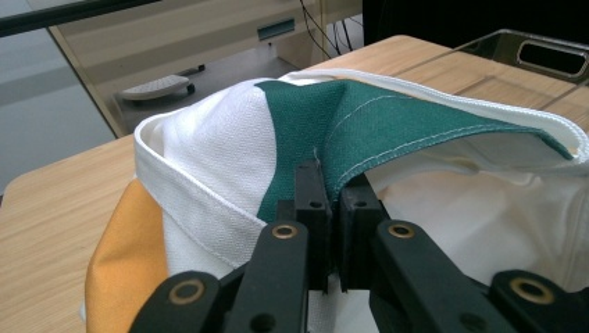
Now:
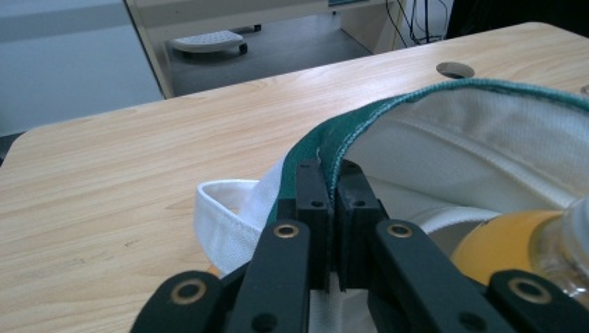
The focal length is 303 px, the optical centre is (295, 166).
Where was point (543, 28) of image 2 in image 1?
[403, 39]
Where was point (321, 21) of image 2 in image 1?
[260, 53]
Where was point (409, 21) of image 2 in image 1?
[333, 43]
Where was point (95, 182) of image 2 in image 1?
[80, 201]
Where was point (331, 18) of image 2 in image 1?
[268, 49]
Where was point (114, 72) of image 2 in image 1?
[69, 129]
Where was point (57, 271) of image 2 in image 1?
[66, 257]
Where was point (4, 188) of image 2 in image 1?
[9, 218]
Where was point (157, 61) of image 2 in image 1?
[109, 112]
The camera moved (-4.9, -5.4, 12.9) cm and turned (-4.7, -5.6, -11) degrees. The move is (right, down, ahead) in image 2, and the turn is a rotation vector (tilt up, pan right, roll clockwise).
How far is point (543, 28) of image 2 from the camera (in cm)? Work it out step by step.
In image 1: (403, 39)
Lens distortion: small
Corrected for the turn = (403, 39) rotated by (4.7, 5.6, 11) degrees = (469, 30)
Disparity in x = 469 - 543 = -74 px
Pixels from centre = 469 - 295 = 174 px
Depth = (focal length * move right - pixels from centre * move ahead) / disparity = (303 * (-4.9) - 174 * 12.9) / (-74) = (-1484.7 - 2244.6) / (-74) = -3729.3 / (-74) = 50.4 cm
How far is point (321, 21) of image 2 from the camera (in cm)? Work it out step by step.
In image 1: (260, 53)
Lens distortion: small
Corrected for the turn = (260, 53) rotated by (4.7, 5.6, 11) degrees = (314, 22)
Disparity in x = 314 - 321 = -7 px, too small to triangulate
Estimated depth ~ 218.8 cm
